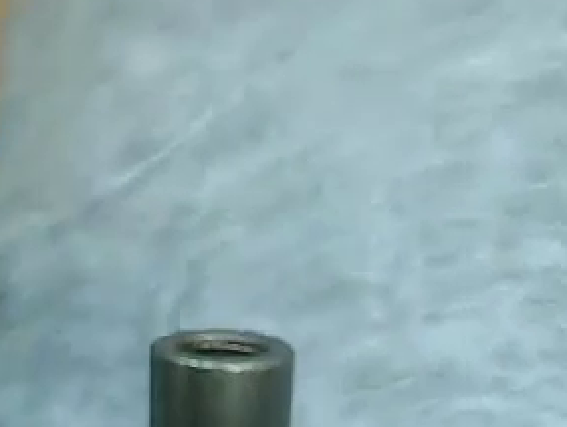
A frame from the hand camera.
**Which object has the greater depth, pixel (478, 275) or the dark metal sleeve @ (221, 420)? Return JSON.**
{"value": "pixel (478, 275)"}

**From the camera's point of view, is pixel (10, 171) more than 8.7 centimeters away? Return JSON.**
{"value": true}

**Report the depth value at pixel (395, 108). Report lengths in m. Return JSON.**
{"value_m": 0.183}

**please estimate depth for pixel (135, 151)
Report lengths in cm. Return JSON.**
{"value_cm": 18.9}

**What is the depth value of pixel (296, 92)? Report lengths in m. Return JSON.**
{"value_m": 0.187}

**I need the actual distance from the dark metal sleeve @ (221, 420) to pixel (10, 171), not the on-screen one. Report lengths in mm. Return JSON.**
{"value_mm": 107}

